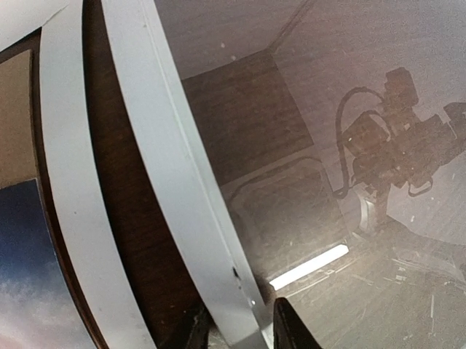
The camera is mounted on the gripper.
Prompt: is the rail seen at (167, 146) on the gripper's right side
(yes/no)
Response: no

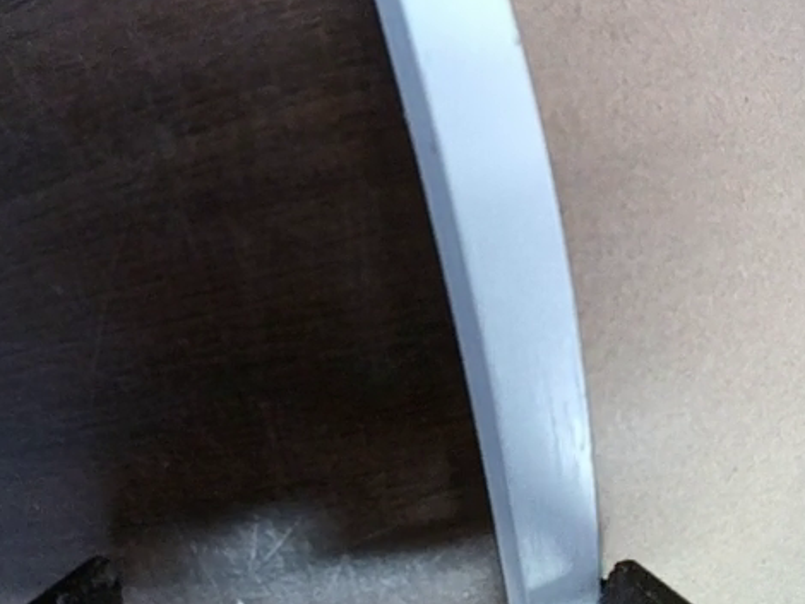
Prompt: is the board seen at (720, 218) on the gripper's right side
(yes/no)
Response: yes

